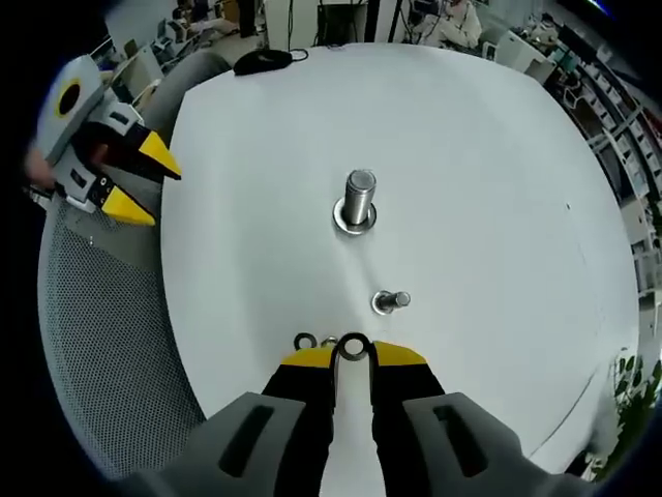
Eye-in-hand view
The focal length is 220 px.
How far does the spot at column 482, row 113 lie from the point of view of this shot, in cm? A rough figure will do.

Roughly 26cm from the viewpoint.

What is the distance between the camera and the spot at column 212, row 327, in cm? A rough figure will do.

16cm.

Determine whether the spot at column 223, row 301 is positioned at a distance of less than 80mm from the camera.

No

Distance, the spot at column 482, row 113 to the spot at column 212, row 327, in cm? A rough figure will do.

About 47cm.

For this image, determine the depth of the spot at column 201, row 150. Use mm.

The spot at column 201, row 150 sits about 218mm away.

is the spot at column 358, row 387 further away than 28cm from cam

No

